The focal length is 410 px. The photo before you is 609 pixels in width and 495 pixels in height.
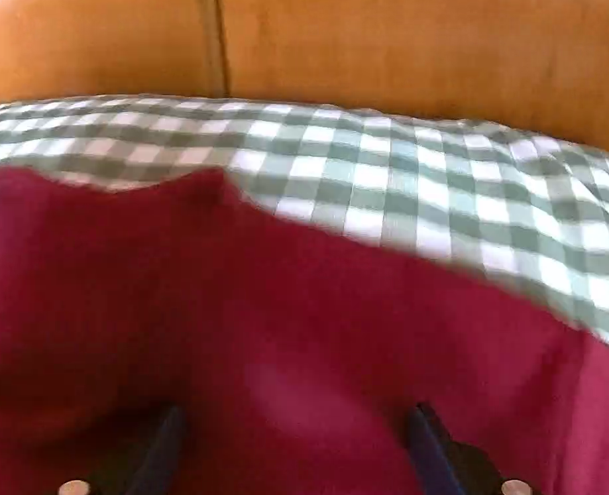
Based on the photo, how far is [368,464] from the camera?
3.96 inches

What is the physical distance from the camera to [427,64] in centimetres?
25.2

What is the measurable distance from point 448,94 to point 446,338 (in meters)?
0.20

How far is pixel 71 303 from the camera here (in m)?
0.12

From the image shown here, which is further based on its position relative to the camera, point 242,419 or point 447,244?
point 447,244

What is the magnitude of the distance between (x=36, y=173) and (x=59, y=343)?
111 millimetres

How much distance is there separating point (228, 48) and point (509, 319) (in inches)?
9.77

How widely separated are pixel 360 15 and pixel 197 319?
0.715 feet

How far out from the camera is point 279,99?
291mm

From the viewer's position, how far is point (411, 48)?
24.6 cm

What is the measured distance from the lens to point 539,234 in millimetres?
168

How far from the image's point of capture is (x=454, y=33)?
0.756 ft

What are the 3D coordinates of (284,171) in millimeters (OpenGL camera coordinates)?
(-9, 36, -190)

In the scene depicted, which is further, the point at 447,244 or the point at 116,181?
the point at 116,181

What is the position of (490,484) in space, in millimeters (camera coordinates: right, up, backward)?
(41, -49, -71)

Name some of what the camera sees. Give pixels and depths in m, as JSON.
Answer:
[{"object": "crimson garment", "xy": [298, 343], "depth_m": 0.120}, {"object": "green checked cloth", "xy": [530, 211], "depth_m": 0.178}]

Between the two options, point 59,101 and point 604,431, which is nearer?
point 604,431

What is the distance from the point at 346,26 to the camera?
0.24m
